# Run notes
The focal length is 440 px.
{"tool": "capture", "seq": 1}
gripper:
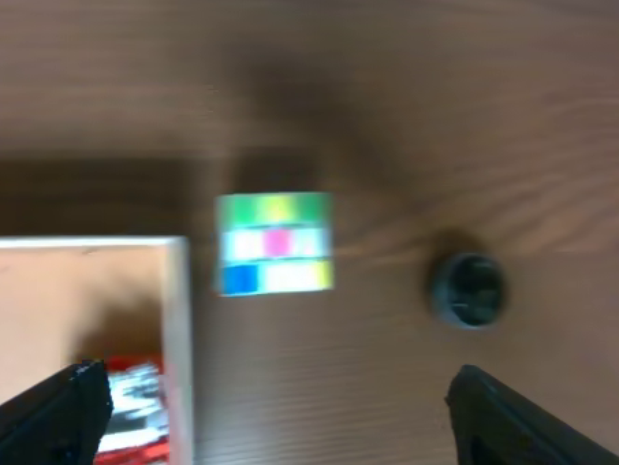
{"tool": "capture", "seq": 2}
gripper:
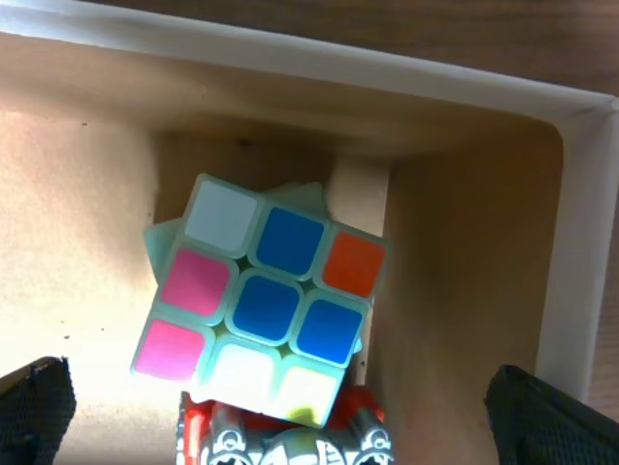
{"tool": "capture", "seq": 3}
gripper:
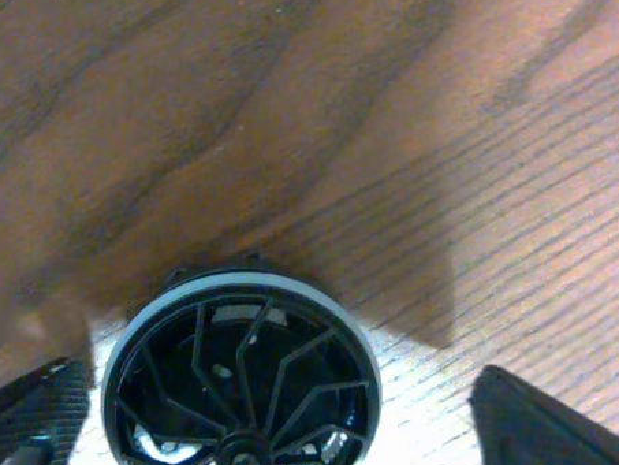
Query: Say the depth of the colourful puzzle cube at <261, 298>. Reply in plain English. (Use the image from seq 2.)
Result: Maybe 11.6 cm.
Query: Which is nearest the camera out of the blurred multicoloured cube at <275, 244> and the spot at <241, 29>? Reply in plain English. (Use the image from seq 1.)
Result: Going with the blurred multicoloured cube at <275, 244>.
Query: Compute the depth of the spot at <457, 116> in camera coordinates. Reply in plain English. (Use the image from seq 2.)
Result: 10.5 cm.
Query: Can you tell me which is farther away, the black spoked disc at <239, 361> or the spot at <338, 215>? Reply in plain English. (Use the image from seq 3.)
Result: The spot at <338, 215> is the farther one.
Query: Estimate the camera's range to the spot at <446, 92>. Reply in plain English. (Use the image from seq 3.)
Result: Around 9.6 cm.
